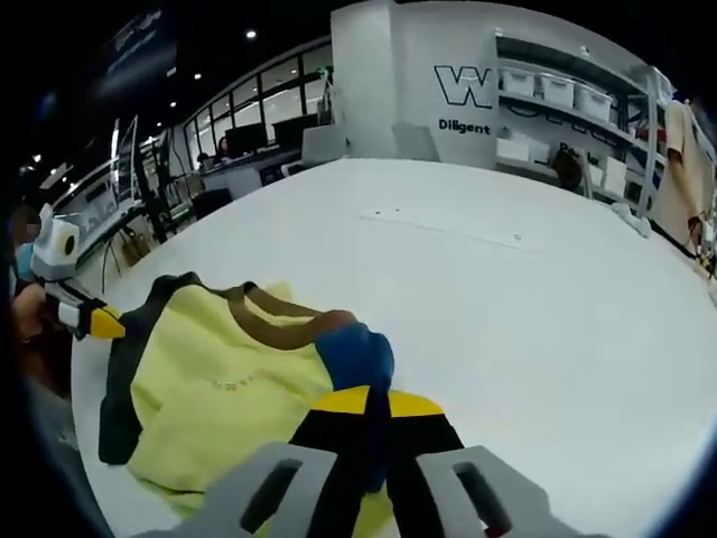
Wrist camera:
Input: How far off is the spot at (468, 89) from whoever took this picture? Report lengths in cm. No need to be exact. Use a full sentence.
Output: The range from the camera to the spot at (468, 89) is 160 cm.
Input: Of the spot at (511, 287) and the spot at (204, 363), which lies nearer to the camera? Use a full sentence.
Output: Of the spot at (511, 287) and the spot at (204, 363), the shallower in depth is the spot at (204, 363).
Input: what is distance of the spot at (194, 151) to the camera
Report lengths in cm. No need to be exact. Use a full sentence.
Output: Seen from the camera, the spot at (194, 151) lies at a depth of 402 cm.
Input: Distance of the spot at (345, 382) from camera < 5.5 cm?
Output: no
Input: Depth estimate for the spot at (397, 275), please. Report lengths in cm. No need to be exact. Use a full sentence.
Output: The spot at (397, 275) has a depth from the camera of 25 cm.
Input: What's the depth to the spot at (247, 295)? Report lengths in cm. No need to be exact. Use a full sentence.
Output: The picture puts the spot at (247, 295) at a depth of 21 cm.
